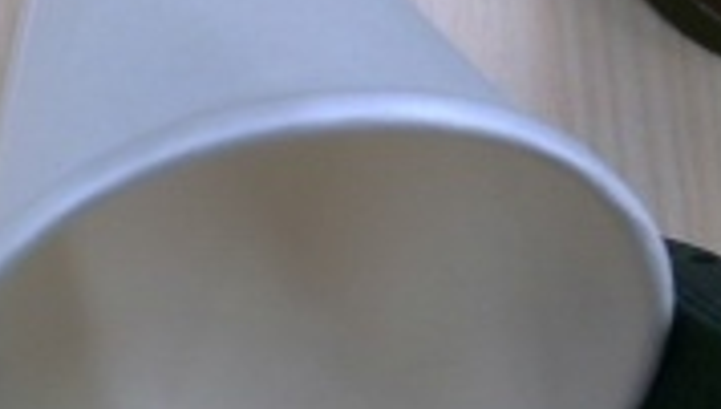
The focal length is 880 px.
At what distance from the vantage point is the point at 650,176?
0.199 meters

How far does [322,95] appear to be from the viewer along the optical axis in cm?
6.1

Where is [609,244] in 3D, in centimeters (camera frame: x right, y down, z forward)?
(2.2, 0.4, 8.4)

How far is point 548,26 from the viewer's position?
0.198 m

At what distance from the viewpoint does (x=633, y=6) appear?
0.663ft

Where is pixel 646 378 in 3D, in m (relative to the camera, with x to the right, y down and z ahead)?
(0.027, 0.017, 0.092)

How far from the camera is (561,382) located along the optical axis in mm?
95

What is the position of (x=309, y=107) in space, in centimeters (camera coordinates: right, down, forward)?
(-0.4, -0.7, 6.0)

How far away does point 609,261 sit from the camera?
0.085 metres

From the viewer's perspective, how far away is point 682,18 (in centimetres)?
19.9

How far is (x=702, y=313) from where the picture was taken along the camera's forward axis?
8.8 centimetres

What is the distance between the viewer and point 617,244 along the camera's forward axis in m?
0.083
